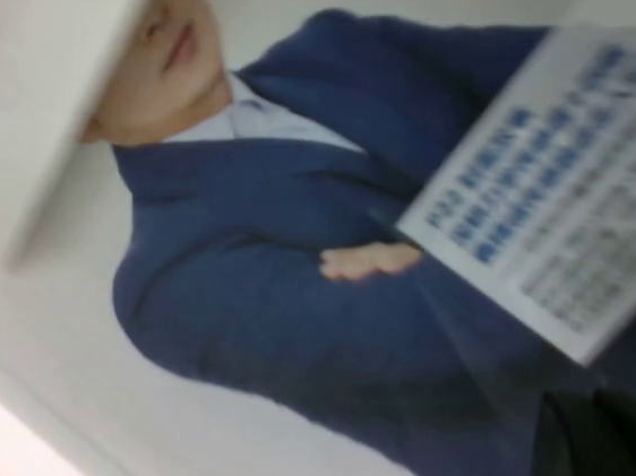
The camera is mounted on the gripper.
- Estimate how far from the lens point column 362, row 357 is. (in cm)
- The distance from the camera to point column 362, row 357 is 15.4 cm.
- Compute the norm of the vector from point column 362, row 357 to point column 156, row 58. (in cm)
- distance from point column 362, row 357 to point column 156, row 58 is roughly 8.3 cm
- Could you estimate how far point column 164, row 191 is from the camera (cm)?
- From the viewpoint of this photo, point column 164, row 191 is 16.3 cm away.
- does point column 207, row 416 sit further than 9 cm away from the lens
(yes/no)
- Yes.
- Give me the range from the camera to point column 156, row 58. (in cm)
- From the viewpoint of this photo, point column 156, row 58 is 15.9 cm away.
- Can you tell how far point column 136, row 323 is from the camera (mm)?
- Point column 136, row 323 sits 170 mm from the camera.
